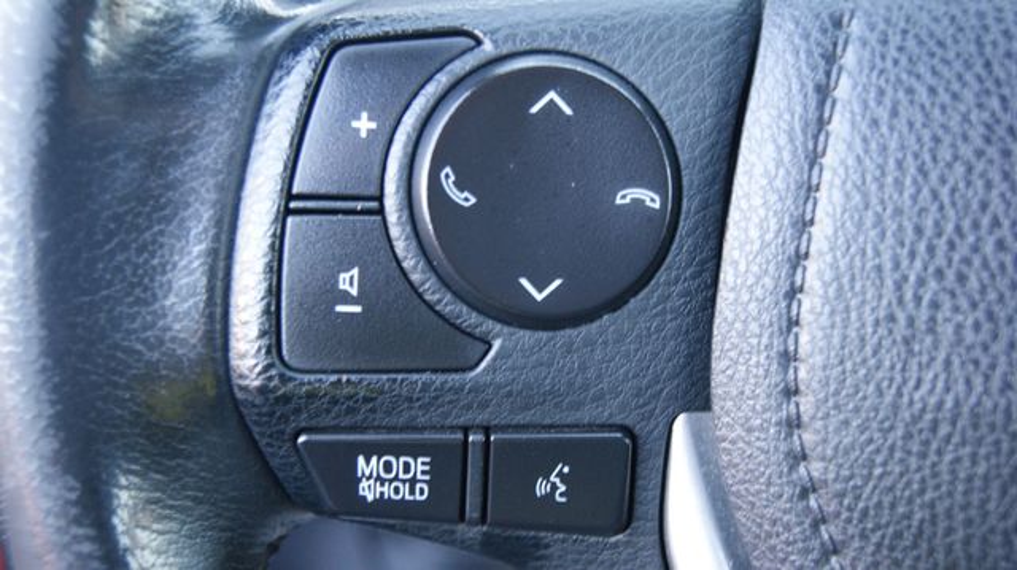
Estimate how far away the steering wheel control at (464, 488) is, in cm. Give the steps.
Endpoints: (313, 480), (632, 480)
Physical size ≈ 4.8 cm
Apparent size = 632 - 313 = 319 px
Focal length ≈ 1210 px
Distance from the camera = focal length * physical size / apparent size = 1210 * 4.8 / 319 = 18.2 cm
